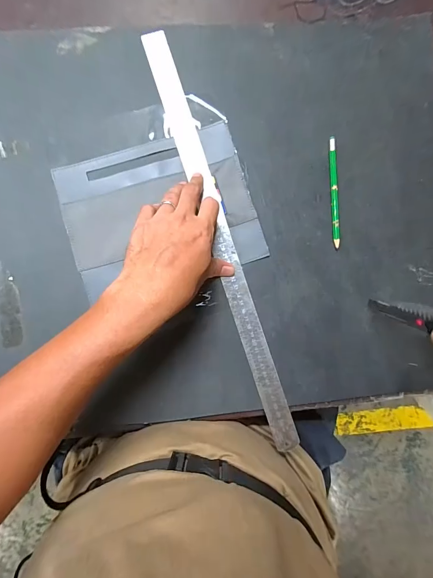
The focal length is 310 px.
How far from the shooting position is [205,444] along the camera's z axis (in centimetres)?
33.0

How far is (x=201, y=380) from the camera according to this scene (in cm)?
37.5

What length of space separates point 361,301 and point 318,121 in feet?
0.77

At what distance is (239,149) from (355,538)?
140.2 cm

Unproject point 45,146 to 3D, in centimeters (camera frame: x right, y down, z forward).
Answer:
(-20.5, -17.1, 37.7)

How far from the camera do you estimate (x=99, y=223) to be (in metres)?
0.37

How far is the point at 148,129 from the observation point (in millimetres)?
383

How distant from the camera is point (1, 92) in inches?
14.81

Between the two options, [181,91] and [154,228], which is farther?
[181,91]

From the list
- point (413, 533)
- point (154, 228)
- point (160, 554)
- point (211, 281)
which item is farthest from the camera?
point (413, 533)

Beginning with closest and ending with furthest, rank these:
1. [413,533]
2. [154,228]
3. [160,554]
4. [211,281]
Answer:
1. [160,554]
2. [154,228]
3. [211,281]
4. [413,533]

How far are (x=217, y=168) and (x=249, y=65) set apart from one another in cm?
14.0

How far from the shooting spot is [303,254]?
0.39m

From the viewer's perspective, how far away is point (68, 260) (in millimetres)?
363

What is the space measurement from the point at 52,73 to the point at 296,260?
14.62 inches

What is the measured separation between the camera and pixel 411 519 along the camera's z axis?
113.3 centimetres

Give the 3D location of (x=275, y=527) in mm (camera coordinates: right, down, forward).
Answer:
(48, 195, 259)

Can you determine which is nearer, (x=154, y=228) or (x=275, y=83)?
(x=154, y=228)

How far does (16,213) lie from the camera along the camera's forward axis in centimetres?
36.9

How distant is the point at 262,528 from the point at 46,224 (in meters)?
0.37

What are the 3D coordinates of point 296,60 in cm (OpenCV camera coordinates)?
(10.2, -29.2, 40.2)

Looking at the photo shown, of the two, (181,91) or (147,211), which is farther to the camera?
(181,91)

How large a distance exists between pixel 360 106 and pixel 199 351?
0.37 meters
